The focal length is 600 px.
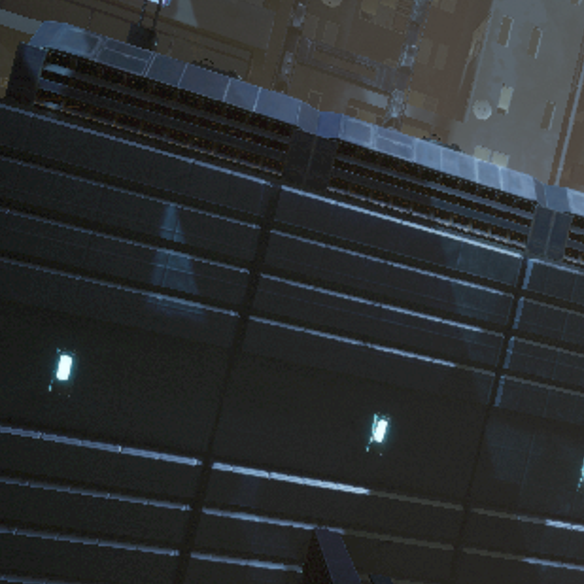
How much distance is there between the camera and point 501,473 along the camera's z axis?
13.7 metres

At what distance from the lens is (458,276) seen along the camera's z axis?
13.5 meters

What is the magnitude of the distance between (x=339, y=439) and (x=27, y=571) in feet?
21.6

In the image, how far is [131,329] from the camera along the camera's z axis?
41.9 ft

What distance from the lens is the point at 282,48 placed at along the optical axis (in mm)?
25594

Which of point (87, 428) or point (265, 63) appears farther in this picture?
point (265, 63)

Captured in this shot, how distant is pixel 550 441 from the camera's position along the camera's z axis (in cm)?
1377

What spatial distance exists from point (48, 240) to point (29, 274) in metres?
0.74

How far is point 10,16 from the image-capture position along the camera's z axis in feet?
71.5

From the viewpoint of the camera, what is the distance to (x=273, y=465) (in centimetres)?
1339

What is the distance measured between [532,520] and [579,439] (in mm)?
2286

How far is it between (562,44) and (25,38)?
72.0 feet

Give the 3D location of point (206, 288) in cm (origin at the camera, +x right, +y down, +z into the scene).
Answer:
(-164, -5, 1284)

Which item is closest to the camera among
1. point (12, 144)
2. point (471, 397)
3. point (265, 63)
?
point (12, 144)

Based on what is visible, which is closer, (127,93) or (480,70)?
(127,93)

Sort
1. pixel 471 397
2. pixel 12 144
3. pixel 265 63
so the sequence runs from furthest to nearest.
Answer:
1. pixel 265 63
2. pixel 471 397
3. pixel 12 144

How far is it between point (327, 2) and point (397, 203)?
609 inches

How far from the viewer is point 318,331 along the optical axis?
13111 millimetres

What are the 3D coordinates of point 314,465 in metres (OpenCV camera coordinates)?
(0.58, 3.85, 13.26)

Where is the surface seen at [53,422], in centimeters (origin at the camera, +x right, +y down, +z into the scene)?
(-460, 262, 1279)

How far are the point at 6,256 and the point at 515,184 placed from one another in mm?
11154

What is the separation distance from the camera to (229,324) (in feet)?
42.2

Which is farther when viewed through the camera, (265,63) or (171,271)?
(265,63)
